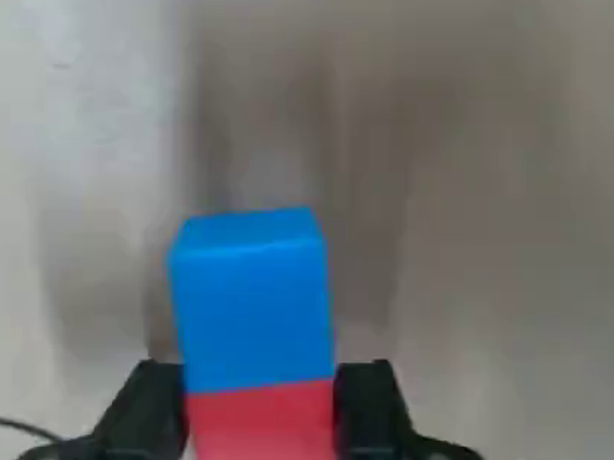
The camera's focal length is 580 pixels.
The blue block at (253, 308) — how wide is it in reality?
1.4 inches.
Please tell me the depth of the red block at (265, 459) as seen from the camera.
5.4 inches.
